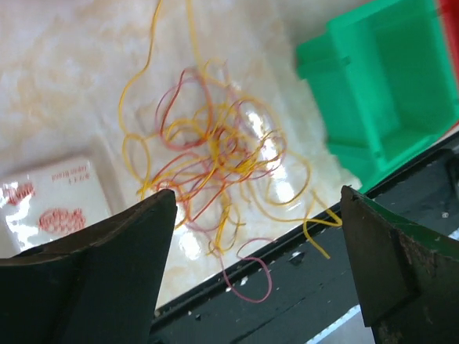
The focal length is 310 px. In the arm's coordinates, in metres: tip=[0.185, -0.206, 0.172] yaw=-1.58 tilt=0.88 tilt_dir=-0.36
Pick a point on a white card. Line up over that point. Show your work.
White card: at (49, 202)
Where the gripper would land: (195, 166)
Gap right in the image ≈ -0.117 m
Gap up in the image ≈ -0.020 m
Image right, in the arm's axes = (cos(yaw), sin(yaw)) = (cos(-1.58), sin(-1.58)) = (-0.009, -1.000)
Image up, in the arm's axes = (-sin(yaw), cos(yaw)) = (1.000, -0.009)
Move = gap right × image right + gap up × image up = -0.117 × (-0.009, -1.000) + (-0.020) × (1.000, -0.009) = (-0.019, 0.117) m
Goal = tip + move = (0.185, -0.206) + (-0.019, 0.117) = (0.166, -0.089) m
Distance to move = √((-0.019)² + 0.117²) = 0.119 m
Lined up already (within 0.02 m)? 0.119 ≥ 0.02, so no
